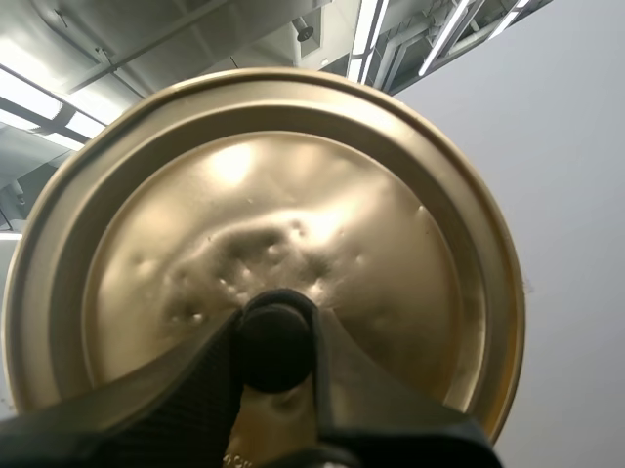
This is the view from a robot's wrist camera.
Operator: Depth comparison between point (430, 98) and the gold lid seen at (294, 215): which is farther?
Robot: point (430, 98)
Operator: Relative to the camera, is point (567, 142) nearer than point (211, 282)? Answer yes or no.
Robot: no
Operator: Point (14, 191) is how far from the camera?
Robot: 317.0 cm
